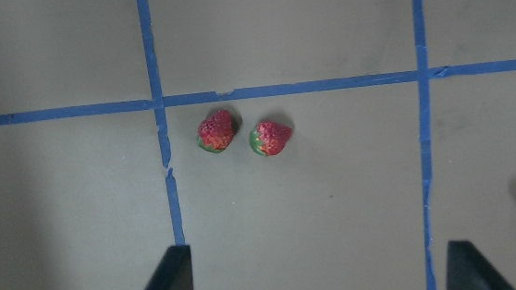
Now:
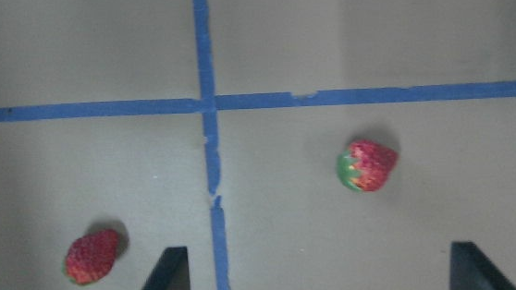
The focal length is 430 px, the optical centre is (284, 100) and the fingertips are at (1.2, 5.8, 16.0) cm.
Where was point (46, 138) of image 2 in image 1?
[41, 134]
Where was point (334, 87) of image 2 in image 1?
[244, 86]
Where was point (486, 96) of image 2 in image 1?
[346, 87]
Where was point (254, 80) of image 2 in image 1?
[189, 84]
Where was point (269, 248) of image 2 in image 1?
[209, 203]
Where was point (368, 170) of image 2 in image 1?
[268, 140]
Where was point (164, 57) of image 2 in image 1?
[124, 72]
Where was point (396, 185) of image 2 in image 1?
[293, 151]
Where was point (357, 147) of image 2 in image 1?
[261, 125]
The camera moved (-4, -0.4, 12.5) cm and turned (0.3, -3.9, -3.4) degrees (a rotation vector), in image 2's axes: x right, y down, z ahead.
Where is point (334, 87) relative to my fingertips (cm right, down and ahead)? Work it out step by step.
Match in image 1: (244, 86)
Lens distortion: small
Without the rotation = (244, 86) rotated by (-0.3, 3.9, 3.4) degrees = (274, 87)
Parallax in x = 274 - 334 = -60 px
Pixels from centre = 274 - 284 = -10 px
Depth = (focal length * move right - pixels from centre * move ahead) / parallax = (430 * (-4) - (-10) * 12.5) / (-60) = (-1720 - (-125)) / (-60) = -1595 / (-60) = 26.6 cm
Right of the camera = (x - centre x) * depth / focal length = (334 - 284) * 26.6 / 430 = 3.1 cm
Down from the camera = (y - centre y) * depth / focal length = (87 - 100) * 26.6 / 430 = -0.8 cm
Offset = (right, down, depth) - fingertips = (3.1, -0.8, 26.6) - (1.2, 5.8, 16.0) = (1.9, -6.6, 10.6) cm
Between the fingers? no
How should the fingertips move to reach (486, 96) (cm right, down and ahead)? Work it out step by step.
Match in image 1: (346, 87)
Lens distortion: small
Without the rotation = (346, 87) rotated by (-0.3, 3.9, 3.4) degrees = (377, 94)
Parallax in x = 377 - 486 = -109 px
Pixels from centre = 377 - 284 = 93 px
Depth = (focal length * move right - pixels from centre * move ahead) / parallax = (430 * (-4) - 93 * 12.5) / (-109) = (-1720 - 1162.5) / (-109) = -2882.5 / (-109) = 26.4 cm
Right of the camera = (x - centre x) * depth / focal length = (486 - 284) * 26.4 / 430 = 12.4 cm
Down from the camera = (y - centre y) * depth / focal length = (96 - 100) * 26.4 / 430 = -0.2 cm
Offset = (right, down, depth) - fingertips = (12.4, -0.2, 26.4) - (1.2, 5.8, 16.0) = (11.2, -6.0, 10.4) cm
Between the fingers? no
